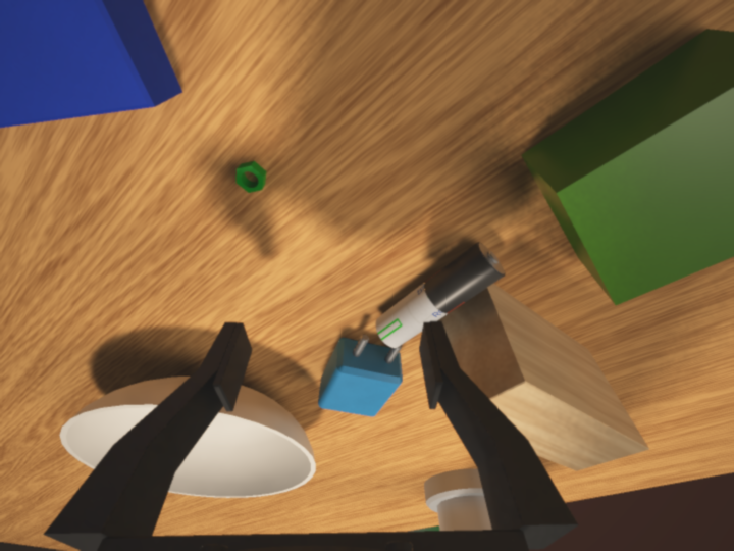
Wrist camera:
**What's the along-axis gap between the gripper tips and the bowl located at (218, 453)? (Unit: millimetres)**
Looks like 34 mm.

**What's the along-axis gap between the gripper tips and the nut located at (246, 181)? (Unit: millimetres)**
Looks like 36 mm.

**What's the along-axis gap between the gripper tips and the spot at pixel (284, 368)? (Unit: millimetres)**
Looks like 42 mm.

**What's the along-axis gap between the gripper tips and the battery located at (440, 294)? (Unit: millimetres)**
Looks like 22 mm.

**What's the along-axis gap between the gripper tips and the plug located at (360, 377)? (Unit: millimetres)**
Looks like 17 mm.

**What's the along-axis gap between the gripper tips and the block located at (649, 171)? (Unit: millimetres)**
Looks like 5 mm.

